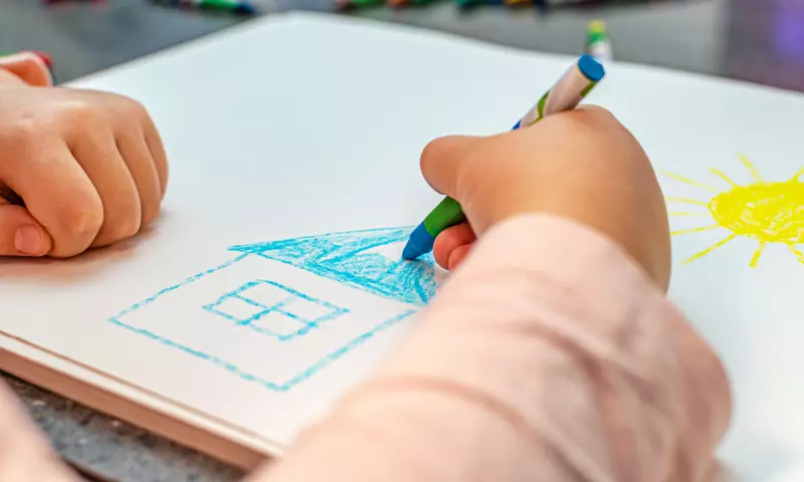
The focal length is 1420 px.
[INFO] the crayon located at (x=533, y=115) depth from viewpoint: 41.0 cm
